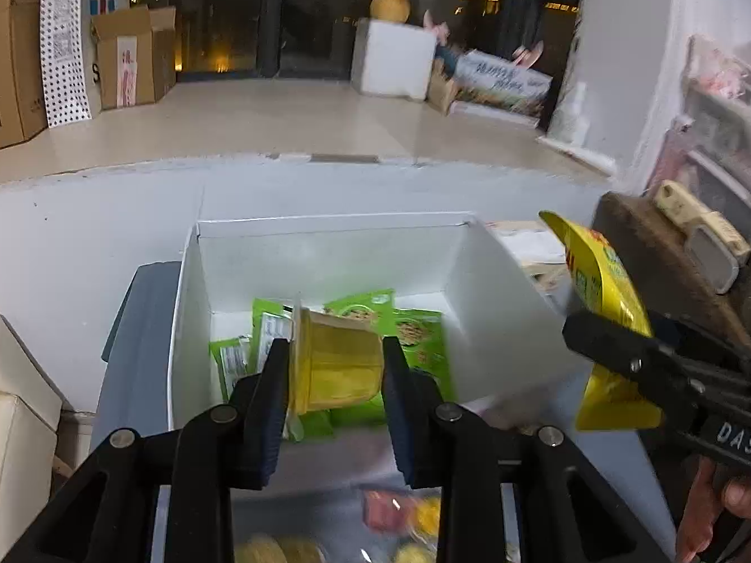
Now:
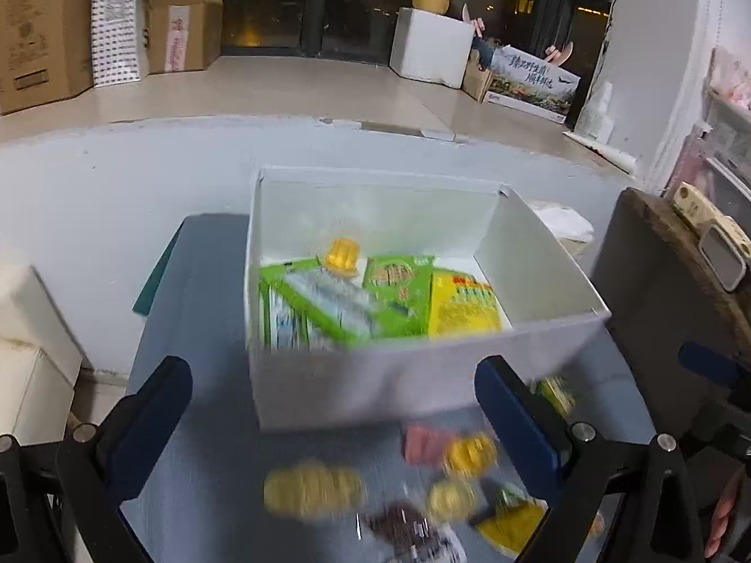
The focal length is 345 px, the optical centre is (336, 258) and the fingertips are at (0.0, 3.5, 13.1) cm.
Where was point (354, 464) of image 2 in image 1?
[314, 533]
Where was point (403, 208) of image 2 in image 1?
[354, 251]
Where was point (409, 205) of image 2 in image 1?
[361, 247]
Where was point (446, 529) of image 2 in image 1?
out of view
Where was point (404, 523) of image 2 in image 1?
out of view
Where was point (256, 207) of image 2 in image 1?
[189, 268]
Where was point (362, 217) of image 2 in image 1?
[310, 265]
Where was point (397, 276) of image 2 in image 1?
[359, 321]
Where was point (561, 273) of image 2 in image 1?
[534, 316]
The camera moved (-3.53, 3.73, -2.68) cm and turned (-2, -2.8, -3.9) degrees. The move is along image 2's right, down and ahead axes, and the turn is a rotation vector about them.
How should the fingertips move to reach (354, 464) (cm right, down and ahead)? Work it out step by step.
In image 1: (314, 533)
Lens distortion: too large to triangulate
Estimated depth ~ 23.3 cm
Right of the camera ~ 1.4 cm
Down from the camera ~ 15.9 cm
From the fingertips = (right, down, depth) - fingertips = (1.4, 15.9, 23.3) - (0.0, 3.5, 13.1) = (1.4, 12.4, 10.2) cm
Would closing now pinch that exact spot? no
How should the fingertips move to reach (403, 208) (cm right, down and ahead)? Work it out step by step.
In image 1: (354, 251)
Lens distortion: small
Corrected for the turn = (354, 251) rotated by (2, 2.8, 3.9) degrees = (372, 241)
Shift in y = 241 - 208 = 33 px
Pixels from centre = 241 - 258 = -17 px
Depth = (focal length * move down - pixels from centre * move ahead) / shift = (345 * 3.73 - (-17) * (-2.68)) / 33 = (1286.85 - 45.56) / 33 = 1241.29 / 33 = 37.6 cm
Right of the camera ~ 7.5 cm
Down from the camera ~ -5.6 cm
From the fingertips = (right, down, depth) - fingertips = (7.5, -5.6, 37.6) - (0.0, 3.5, 13.1) = (7.5, -9.1, 24.5) cm
Would closing now pinch that exact spot? no
